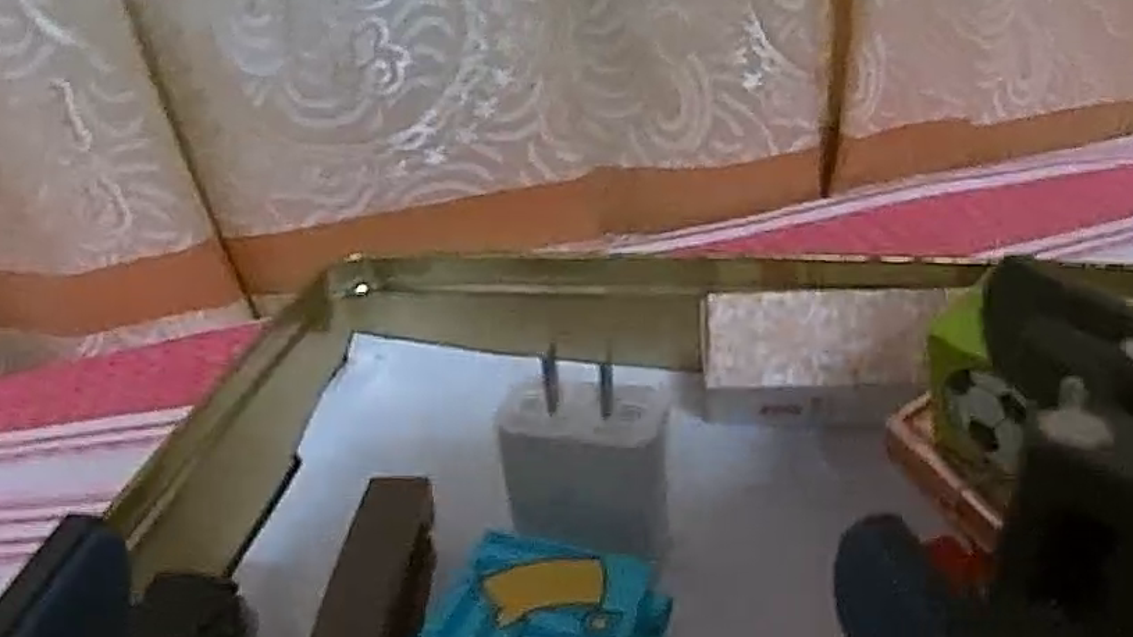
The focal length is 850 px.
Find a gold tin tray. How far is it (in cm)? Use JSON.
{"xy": [213, 480], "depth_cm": 21.0}
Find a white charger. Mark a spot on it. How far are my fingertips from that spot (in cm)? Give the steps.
Where the fingertips would meet: at (477, 500), depth ≈ 13.1 cm
White charger: at (584, 448), depth ≈ 17.9 cm
Forward = object depth - fingertip depth = 17.9 - 13.1 = 4.8 cm
Right of the fingertips ≈ 2.3 cm
Down from the fingertips ≈ 0.2 cm
Straight-line distance = √(forward² + right² + down²) = √(4.8² + 2.3² + 0.2²) = 5.3 cm
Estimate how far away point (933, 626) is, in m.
0.08
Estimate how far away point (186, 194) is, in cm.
32.6
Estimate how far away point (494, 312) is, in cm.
26.8
